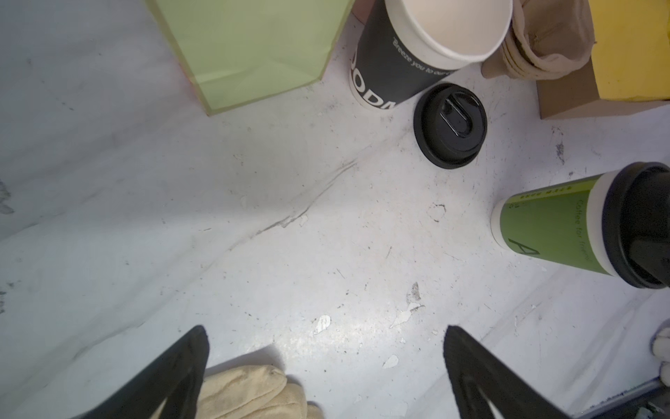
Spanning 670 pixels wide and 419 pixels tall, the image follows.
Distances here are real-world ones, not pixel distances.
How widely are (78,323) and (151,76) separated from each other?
7.41 inches

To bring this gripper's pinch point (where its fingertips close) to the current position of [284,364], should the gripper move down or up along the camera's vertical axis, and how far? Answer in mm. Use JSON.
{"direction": "down", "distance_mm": 84}

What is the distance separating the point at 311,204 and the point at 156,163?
0.133 metres

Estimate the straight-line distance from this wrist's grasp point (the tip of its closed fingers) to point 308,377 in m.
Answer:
0.160

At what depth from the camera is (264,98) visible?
216 mm

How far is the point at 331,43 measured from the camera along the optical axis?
0.176 metres

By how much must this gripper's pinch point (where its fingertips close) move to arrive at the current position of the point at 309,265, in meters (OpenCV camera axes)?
(-0.017, 0.002, 0.129)

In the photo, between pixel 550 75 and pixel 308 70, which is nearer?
pixel 308 70

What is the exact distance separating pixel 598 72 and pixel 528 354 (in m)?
0.328

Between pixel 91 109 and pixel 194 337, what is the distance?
0.203 m

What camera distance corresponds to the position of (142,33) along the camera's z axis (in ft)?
0.636

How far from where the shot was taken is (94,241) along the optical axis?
0.181m

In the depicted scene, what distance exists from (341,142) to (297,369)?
20.5 cm

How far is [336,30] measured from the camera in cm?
16.4

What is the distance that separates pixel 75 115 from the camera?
0.180 m

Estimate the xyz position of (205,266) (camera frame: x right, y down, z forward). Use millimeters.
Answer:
(-105, 48, 200)

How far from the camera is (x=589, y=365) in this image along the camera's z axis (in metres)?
0.317

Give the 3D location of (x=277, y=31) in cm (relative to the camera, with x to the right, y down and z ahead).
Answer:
(-3.1, -9.7, 14.0)

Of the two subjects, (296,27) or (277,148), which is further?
(277,148)

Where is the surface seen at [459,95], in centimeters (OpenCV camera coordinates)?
(14.1, -11.1, 25.3)

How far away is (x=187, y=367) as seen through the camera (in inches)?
3.19

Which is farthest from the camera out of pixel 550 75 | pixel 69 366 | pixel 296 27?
pixel 550 75

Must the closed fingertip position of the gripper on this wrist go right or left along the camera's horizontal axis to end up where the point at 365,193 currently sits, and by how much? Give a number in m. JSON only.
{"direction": "right", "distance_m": 0.039}

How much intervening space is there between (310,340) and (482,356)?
17.6 cm

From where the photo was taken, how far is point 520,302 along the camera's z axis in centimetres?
29.0

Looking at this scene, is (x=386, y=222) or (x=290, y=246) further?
(x=386, y=222)

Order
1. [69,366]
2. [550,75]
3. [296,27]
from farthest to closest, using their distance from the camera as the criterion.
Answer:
[550,75], [69,366], [296,27]
